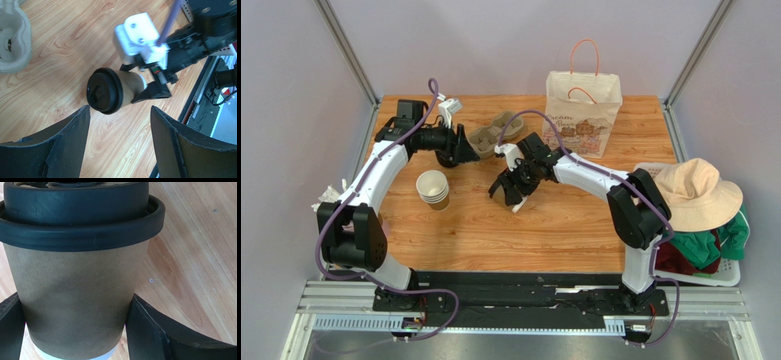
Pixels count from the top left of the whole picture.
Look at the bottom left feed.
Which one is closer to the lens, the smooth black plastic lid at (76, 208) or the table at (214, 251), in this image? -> the smooth black plastic lid
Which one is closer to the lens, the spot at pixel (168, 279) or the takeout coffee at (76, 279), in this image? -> the takeout coffee at (76, 279)
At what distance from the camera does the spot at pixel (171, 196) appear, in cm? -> 17.2 centimetres
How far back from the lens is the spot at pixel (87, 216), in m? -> 0.085 metres
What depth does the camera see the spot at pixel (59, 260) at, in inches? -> 3.5 inches
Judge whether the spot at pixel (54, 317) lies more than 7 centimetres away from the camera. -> yes
